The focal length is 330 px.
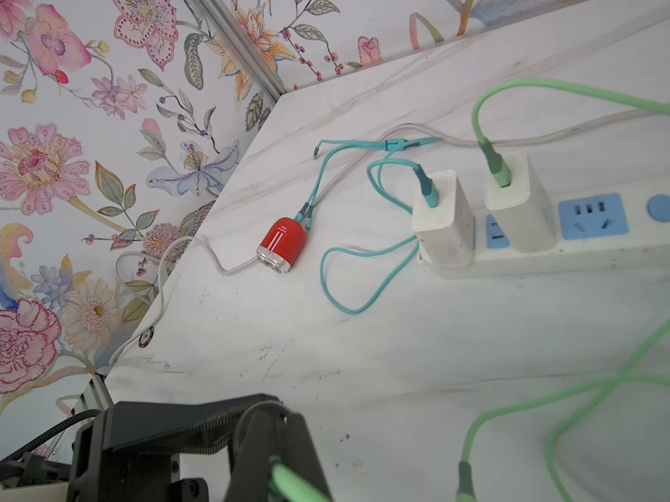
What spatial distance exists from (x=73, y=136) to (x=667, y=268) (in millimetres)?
759

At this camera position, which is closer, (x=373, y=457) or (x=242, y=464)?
(x=242, y=464)

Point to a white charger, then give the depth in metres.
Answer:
(518, 209), 0.244 metres

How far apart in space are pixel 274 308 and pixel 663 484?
1.112 ft

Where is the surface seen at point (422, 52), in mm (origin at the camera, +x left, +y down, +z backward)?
(-131, -291, -549)

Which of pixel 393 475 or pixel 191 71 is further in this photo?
pixel 191 71

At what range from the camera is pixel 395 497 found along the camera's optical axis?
0.867 feet

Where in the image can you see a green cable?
(306, 499)

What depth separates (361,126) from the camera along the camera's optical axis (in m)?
0.534

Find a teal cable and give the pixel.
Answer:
[353,312]

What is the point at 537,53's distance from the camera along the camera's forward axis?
16.61 inches

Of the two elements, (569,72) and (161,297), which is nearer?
(569,72)

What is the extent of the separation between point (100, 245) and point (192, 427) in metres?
0.595

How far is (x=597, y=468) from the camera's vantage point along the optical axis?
22.8 centimetres

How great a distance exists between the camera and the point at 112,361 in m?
0.575

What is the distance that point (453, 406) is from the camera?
0.278m

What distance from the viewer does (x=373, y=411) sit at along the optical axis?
1.000 feet

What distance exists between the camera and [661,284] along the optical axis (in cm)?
26.0

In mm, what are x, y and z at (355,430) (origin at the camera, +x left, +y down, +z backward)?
(-15, 151, -303)

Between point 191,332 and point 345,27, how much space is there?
0.567 m
